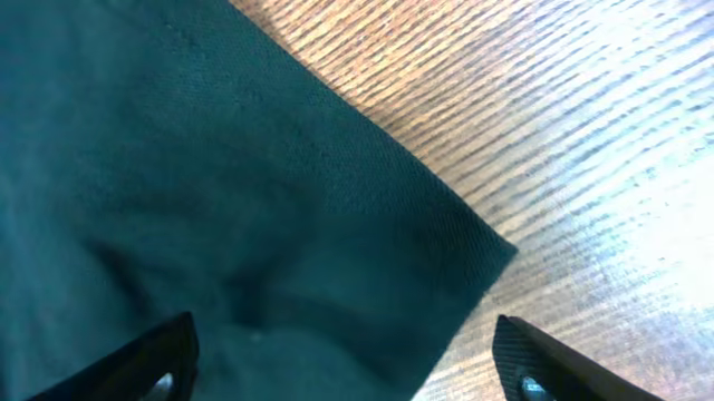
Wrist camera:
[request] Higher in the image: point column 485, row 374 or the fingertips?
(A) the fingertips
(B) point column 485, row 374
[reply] A
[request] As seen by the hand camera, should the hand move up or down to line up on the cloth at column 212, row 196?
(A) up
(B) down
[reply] A
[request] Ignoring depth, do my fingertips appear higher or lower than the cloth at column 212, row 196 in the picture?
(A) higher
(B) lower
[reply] B
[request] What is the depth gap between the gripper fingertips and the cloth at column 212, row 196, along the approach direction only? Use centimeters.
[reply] 2.6cm.
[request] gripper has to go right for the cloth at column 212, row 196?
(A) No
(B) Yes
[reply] A
